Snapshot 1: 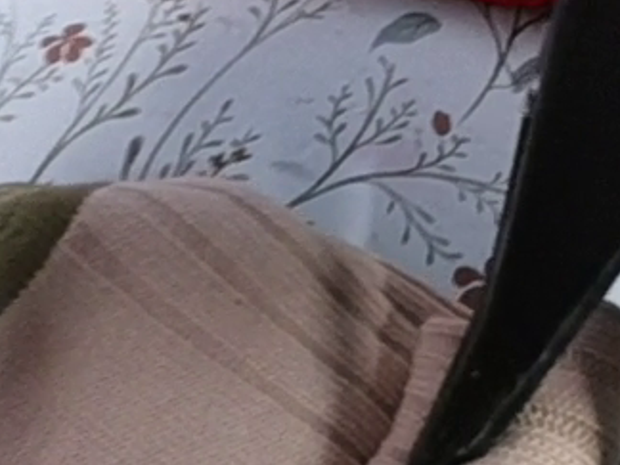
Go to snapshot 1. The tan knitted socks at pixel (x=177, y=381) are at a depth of 10.9 centimetres.
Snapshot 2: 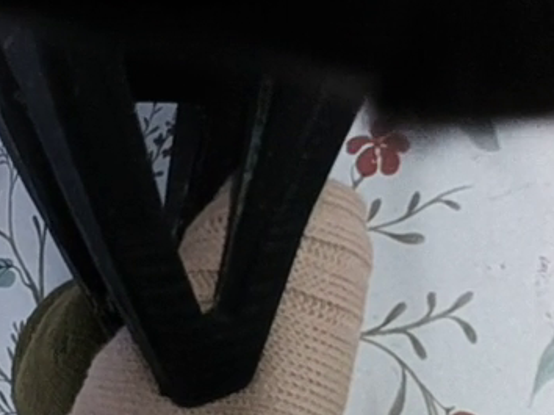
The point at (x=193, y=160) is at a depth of 11.5 centimetres.
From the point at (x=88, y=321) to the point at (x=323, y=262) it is 5.8 centimetres.
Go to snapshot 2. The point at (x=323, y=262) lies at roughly 10.4 centimetres from the camera.
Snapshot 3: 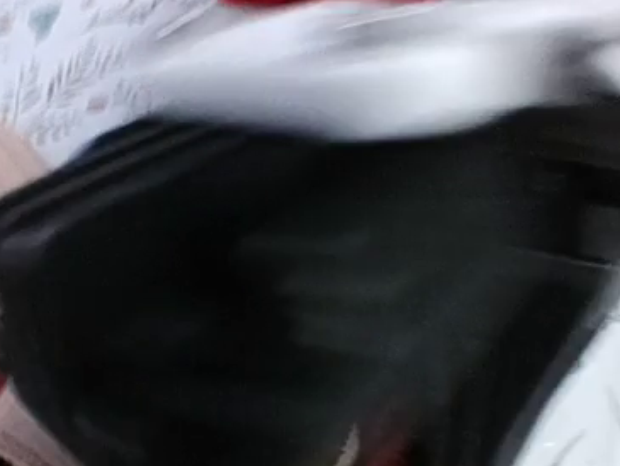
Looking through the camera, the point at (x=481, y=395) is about 10.7 centimetres away.
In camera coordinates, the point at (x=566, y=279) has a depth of 8.7 centimetres.
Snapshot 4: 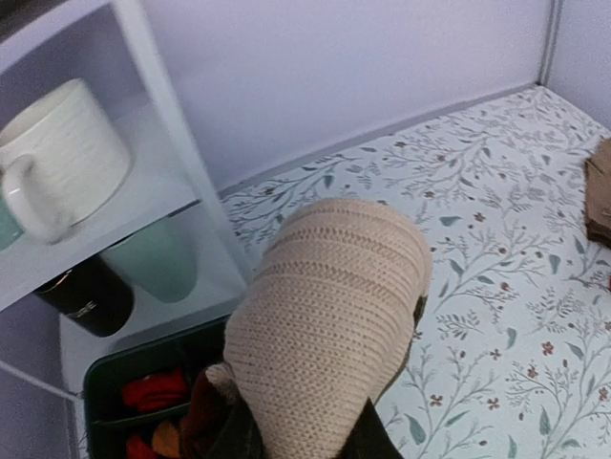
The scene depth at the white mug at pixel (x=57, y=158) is 17.7 centimetres.
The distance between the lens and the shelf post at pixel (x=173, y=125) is 17.6 centimetres.
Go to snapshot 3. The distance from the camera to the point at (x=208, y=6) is 28.4 centimetres.
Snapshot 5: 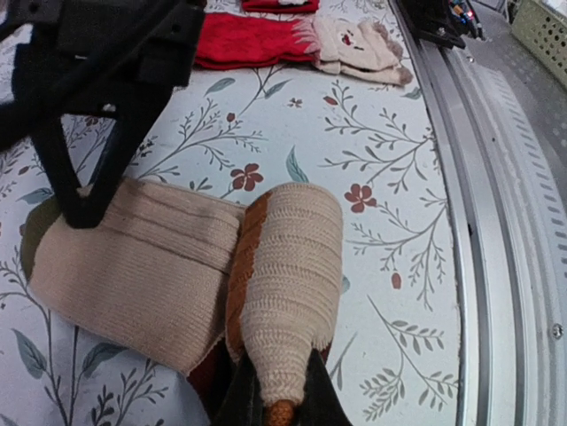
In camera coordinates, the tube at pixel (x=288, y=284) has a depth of 9.0 centimetres.
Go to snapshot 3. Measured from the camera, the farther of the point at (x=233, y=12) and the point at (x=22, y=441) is the point at (x=233, y=12).
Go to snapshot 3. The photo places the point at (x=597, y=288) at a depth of 8.5 centimetres.
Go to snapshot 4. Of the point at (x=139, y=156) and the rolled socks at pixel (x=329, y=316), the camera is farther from the point at (x=139, y=156).
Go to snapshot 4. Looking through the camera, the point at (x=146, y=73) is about 14.8 centimetres away.
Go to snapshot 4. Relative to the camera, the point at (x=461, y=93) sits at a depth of 59.6 centimetres.
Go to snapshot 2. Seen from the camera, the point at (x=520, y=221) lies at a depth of 12.9 centimetres.
